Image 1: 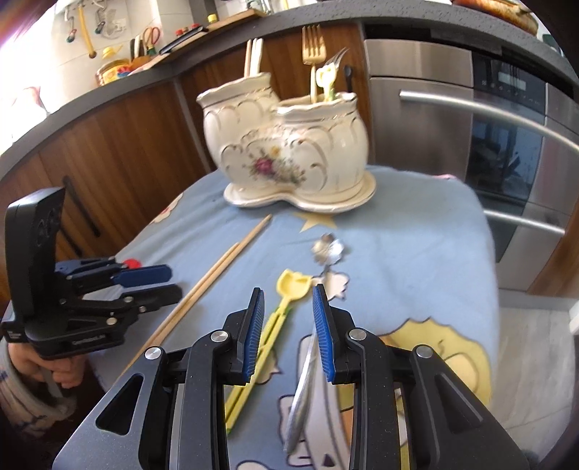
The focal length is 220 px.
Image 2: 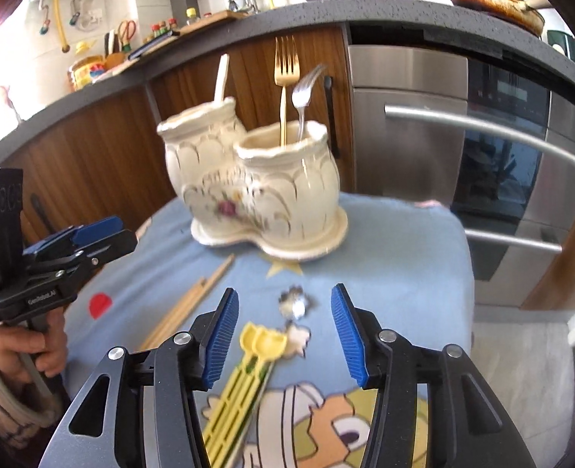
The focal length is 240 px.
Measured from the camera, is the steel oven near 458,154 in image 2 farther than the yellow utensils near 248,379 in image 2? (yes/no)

yes

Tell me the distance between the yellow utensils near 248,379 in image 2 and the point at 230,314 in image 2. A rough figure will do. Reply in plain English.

Measured in 3D, the distance from the yellow utensils near 248,379 in image 2 to the point at 230,314 in image 2 is 8 centimeters.

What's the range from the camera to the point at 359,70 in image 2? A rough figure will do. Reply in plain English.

The estimated depth of the point at 359,70 in image 2 from the camera is 30 centimeters.

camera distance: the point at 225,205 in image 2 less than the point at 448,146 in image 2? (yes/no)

yes

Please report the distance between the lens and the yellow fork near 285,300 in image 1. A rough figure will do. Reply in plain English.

The estimated depth of the yellow fork near 285,300 in image 1 from the camera is 16 centimeters.

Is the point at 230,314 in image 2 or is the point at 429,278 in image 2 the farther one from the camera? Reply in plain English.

For the point at 230,314 in image 2 versus the point at 429,278 in image 2, the deeper object is the point at 429,278 in image 2.

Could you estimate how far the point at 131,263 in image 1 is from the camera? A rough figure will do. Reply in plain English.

In camera coordinates, the point at 131,263 in image 1 has a depth of 23 centimeters.

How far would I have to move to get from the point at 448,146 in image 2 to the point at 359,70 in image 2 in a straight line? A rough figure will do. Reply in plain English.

Measured in 3D, the distance from the point at 448,146 in image 2 to the point at 359,70 in image 2 is 20 centimeters.

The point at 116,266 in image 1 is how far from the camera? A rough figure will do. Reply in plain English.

The image puts the point at 116,266 in image 1 at a depth of 16 centimeters.

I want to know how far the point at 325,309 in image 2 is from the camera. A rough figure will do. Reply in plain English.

The estimated depth of the point at 325,309 in image 2 from the camera is 19 centimeters.

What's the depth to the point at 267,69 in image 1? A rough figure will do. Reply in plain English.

The camera's distance to the point at 267,69 in image 1 comes out to 36 centimeters.

